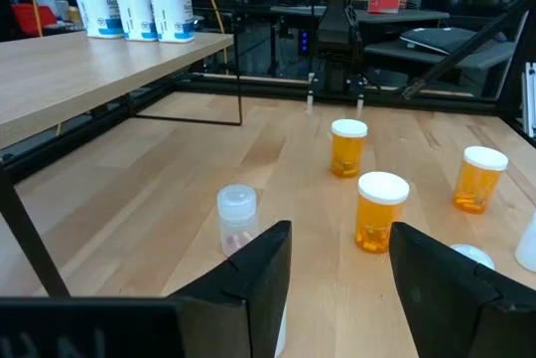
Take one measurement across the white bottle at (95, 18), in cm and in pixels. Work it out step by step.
Real span: about 4.7 cm
Edge pixels: (82, 18), (119, 18)
Span in the image = 119 - 82 = 37 px
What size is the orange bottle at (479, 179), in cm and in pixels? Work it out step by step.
Real span: about 7.6 cm
Edge pixels: (471, 213), (488, 148)
Span in the image = sqrt((488 - 471)^2 + (213 - 148)^2) = 67 px
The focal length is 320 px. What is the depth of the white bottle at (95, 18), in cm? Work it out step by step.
Distance = focal length * real span / span in the image = 320 * 4.7 / 37 = 40.6 cm
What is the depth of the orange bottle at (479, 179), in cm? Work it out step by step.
Distance = focal length * real span / span in the image = 320 * 7.6 / 67 = 36.3 cm
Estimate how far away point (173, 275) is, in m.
0.27
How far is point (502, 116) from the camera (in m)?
0.69
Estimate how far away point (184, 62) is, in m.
0.34
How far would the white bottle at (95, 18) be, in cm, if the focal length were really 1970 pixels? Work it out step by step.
Distance = focal length * real span / span in the image = 1970 * 4.7 / 37 = 250.2 cm
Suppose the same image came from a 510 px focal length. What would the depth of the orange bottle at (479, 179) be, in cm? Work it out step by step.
Distance = focal length * real span / span in the image = 510 * 7.6 / 67 = 57.9 cm
